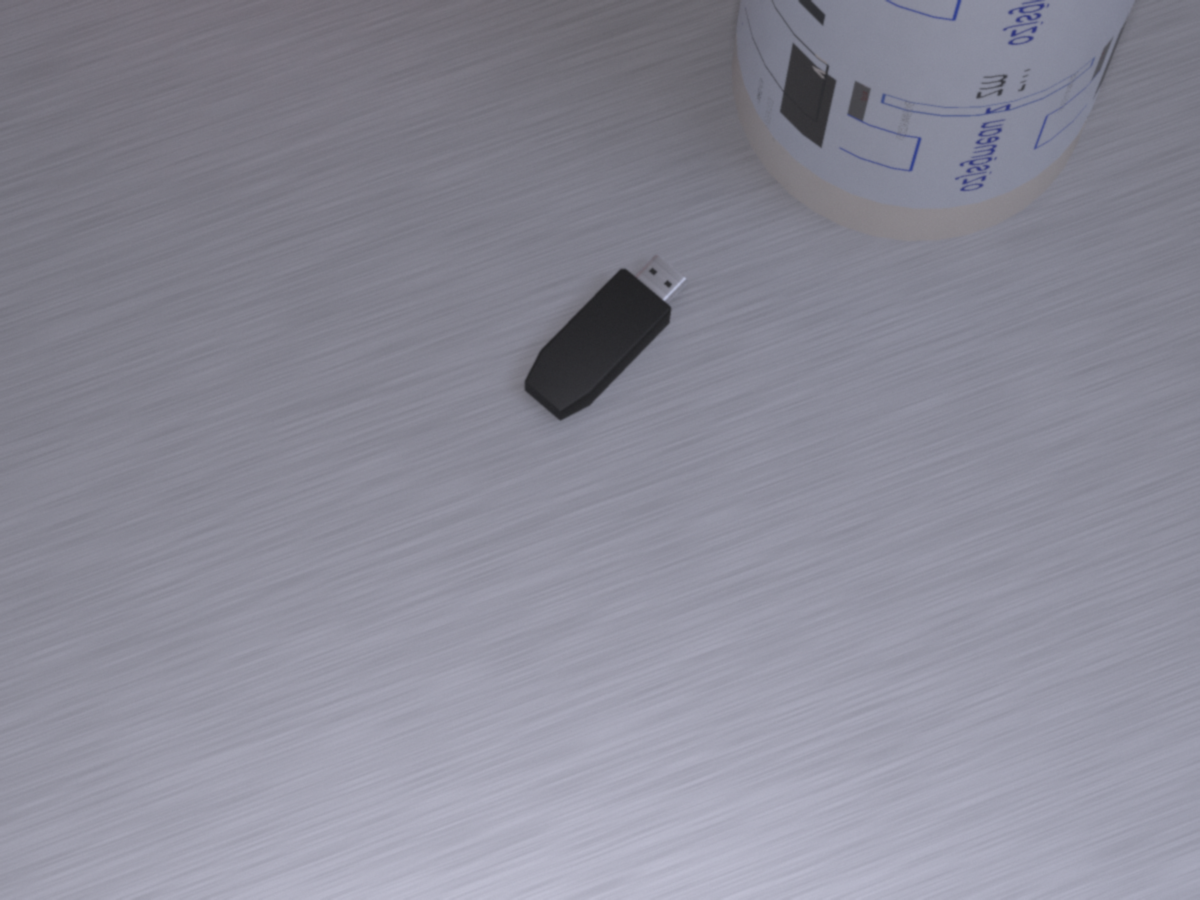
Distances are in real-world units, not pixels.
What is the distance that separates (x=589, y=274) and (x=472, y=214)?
0.025m

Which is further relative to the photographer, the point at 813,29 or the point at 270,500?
the point at 270,500

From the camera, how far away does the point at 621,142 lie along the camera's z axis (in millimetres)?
603

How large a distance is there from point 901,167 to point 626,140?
6.0cm

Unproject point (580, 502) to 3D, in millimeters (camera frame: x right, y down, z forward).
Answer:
(-4, 10, 579)

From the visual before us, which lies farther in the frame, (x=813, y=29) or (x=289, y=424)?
(x=289, y=424)

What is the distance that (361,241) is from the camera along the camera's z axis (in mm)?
595

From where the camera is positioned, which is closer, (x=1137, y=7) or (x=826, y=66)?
(x=826, y=66)

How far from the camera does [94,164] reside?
23.56 inches

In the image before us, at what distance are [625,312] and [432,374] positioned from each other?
0.037 meters

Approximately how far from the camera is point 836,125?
56.4 cm

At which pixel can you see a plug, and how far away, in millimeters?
[604,338], 582 millimeters

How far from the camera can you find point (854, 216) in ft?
1.946

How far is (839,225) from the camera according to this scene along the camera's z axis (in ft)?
1.964

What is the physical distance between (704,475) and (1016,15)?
0.112 meters

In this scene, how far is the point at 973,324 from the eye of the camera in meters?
0.593

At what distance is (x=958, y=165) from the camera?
1.859 feet

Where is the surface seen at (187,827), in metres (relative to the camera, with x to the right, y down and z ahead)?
(-0.072, 0.066, 0.556)
